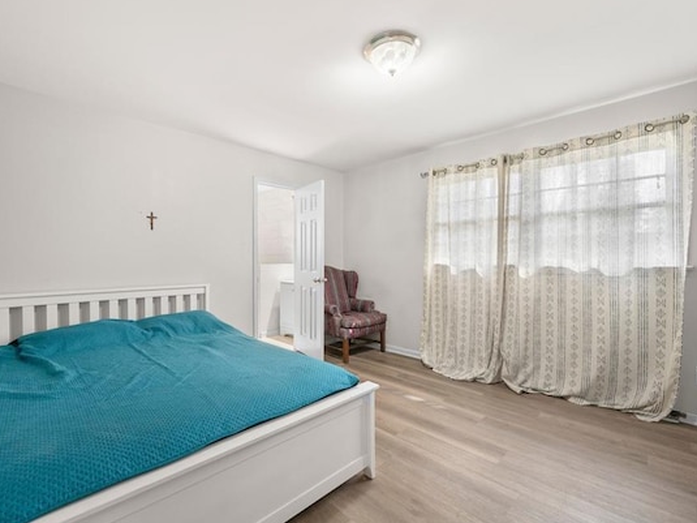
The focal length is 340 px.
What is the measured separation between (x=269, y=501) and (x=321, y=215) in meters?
2.78

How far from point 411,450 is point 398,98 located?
2495 mm

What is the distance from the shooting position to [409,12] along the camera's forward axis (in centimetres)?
173

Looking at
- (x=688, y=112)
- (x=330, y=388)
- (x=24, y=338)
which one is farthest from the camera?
(x=688, y=112)

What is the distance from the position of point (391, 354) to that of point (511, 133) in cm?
278

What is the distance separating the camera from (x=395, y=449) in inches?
84.8

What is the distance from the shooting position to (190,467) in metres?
1.15

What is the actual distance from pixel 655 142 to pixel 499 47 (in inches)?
60.3

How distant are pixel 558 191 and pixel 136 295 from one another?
3.75 meters

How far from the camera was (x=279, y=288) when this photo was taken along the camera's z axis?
17.9 ft

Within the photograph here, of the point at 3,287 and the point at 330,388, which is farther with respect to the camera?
the point at 3,287

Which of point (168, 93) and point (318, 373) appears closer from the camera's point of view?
point (318, 373)

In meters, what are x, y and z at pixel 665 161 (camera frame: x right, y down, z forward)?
(2.28, -0.73, 2.60)

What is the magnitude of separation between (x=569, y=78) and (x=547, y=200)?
994mm

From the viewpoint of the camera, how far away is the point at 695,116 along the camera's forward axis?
2496 mm

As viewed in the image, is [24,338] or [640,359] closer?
[24,338]

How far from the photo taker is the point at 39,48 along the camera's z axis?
1905mm

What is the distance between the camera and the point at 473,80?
243 cm

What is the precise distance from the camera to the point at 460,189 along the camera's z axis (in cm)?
364

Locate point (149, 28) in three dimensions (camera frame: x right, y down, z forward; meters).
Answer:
(-1.08, -1.25, 1.76)

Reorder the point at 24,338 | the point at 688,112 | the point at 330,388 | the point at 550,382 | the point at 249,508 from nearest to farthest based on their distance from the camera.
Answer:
the point at 249,508, the point at 330,388, the point at 24,338, the point at 688,112, the point at 550,382

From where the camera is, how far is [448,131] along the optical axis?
3433 millimetres

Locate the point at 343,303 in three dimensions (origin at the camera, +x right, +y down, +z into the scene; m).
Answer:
(-0.09, 0.54, 4.39)
